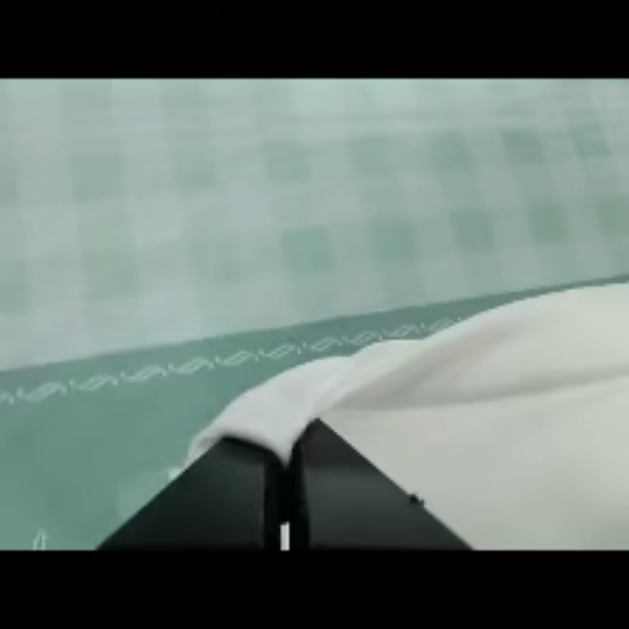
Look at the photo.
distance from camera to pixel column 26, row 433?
Close to 452 mm.
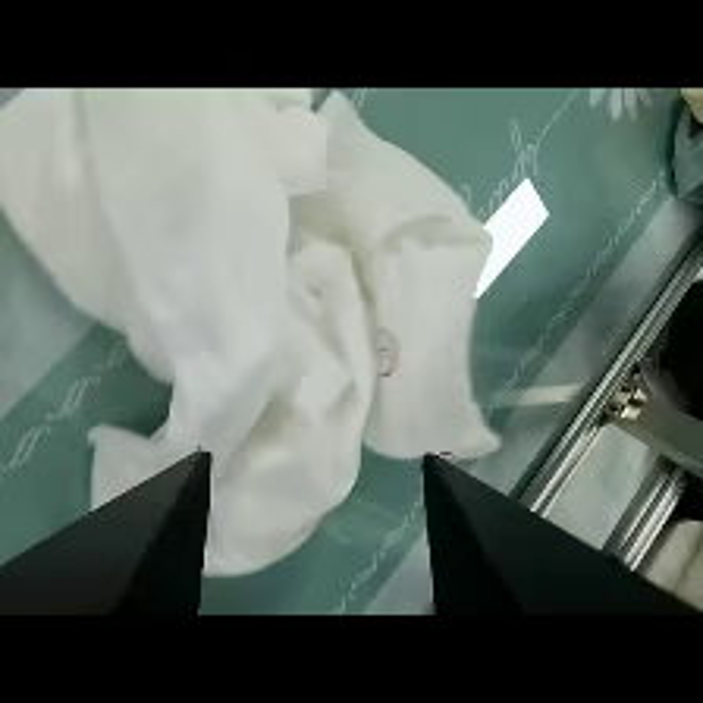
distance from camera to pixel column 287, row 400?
Close to 363 mm.
